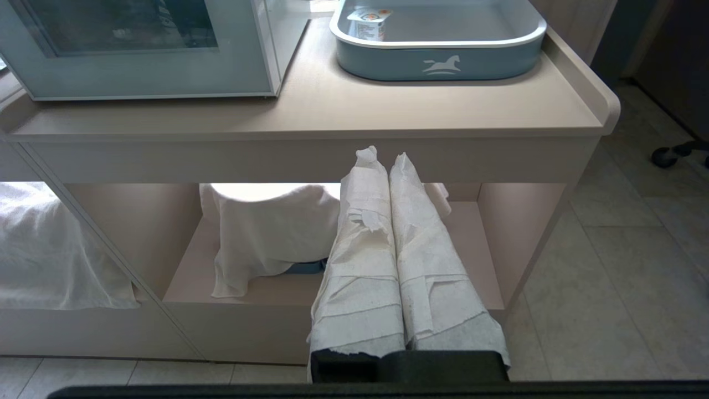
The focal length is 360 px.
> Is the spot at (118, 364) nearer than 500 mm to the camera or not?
Nope.
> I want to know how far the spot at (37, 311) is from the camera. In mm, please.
931 mm.
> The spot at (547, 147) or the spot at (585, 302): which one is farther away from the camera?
The spot at (585, 302).
